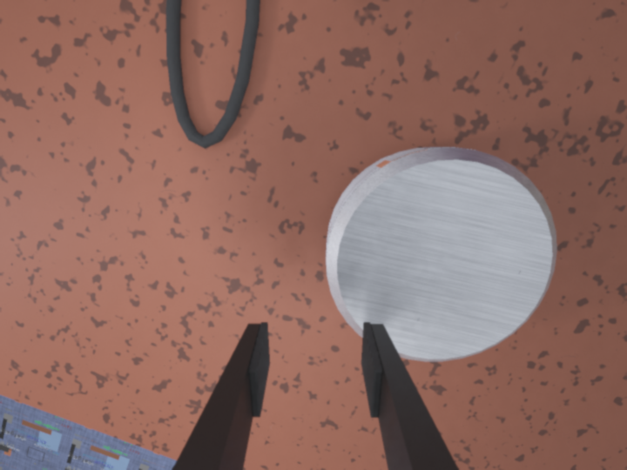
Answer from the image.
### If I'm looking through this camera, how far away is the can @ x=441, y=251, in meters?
~0.121 meters

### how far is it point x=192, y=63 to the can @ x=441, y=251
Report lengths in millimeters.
~127 millimeters

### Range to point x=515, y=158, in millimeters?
~145 millimeters

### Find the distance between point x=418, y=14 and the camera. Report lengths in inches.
~5.3 inches

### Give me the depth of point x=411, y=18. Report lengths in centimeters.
~13.4 centimeters

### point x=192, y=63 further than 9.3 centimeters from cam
Yes

